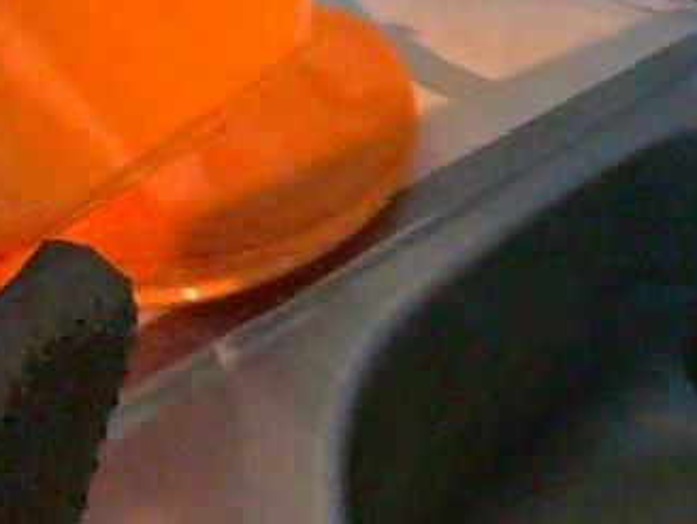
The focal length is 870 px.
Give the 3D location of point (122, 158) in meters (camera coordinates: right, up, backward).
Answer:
(-0.044, 0.020, -0.166)

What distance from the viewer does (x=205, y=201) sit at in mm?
249

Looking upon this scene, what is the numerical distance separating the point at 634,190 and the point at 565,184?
0.153ft

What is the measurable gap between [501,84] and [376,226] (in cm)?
13.9

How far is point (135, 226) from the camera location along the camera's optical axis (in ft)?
0.777

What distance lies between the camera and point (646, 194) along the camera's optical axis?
341 millimetres

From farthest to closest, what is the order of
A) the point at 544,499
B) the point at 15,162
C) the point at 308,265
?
the point at 544,499 → the point at 308,265 → the point at 15,162

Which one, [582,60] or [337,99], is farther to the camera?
[582,60]

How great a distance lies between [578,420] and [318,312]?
0.207m

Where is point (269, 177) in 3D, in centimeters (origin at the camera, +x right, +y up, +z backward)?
(-2.4, 2.6, -25.8)

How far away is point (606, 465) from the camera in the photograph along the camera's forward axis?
1.333 ft

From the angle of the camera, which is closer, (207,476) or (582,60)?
(207,476)

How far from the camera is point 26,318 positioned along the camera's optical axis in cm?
7.8

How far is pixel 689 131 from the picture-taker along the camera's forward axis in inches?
13.74

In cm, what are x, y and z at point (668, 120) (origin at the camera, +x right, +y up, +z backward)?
(13.3, 5.9, -35.1)

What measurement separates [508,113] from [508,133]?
0.78 inches

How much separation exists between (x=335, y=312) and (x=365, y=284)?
16 millimetres

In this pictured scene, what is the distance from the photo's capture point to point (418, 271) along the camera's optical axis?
0.247m

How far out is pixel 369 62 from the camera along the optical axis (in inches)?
12.58

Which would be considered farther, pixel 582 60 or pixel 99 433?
pixel 582 60

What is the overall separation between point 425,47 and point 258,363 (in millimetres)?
230

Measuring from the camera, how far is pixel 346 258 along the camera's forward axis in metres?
0.243

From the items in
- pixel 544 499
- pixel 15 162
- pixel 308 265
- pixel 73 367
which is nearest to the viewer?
pixel 73 367
